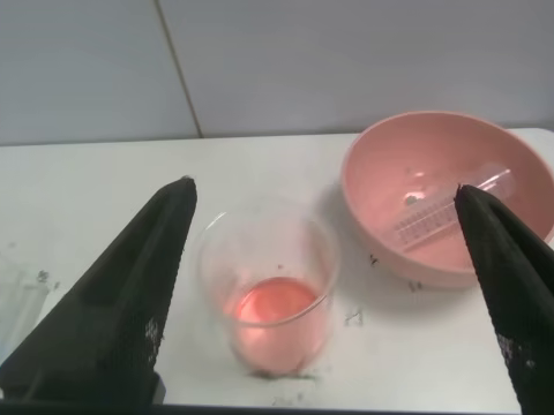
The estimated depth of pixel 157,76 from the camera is 14.3 inches.
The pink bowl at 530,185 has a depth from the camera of 10.7 inches.
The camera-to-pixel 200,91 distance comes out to 14.8 inches.
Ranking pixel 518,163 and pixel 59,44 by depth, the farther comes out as pixel 59,44.
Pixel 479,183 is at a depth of 11.9 inches.
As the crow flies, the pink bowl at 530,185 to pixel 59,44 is 16.2 inches.
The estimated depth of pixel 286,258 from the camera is 11.9 inches.
